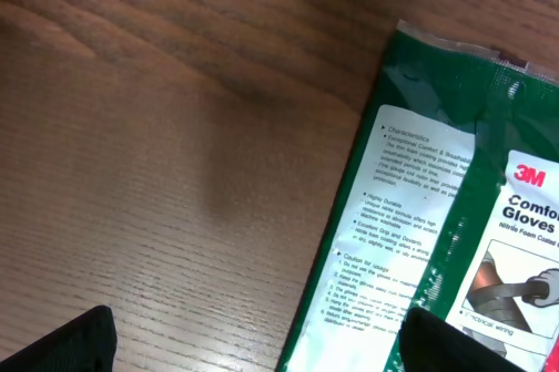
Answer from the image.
<question>find the forward offset of the packet near (490, 200) from the fingertips along the gripper's pointing direction
[inches]</question>
<answer>That'd be 3.5 inches.</answer>
<question>For the next grasp on the packet near (490, 200), shift left or shift right?</question>
<answer>Right, judging by the image.</answer>
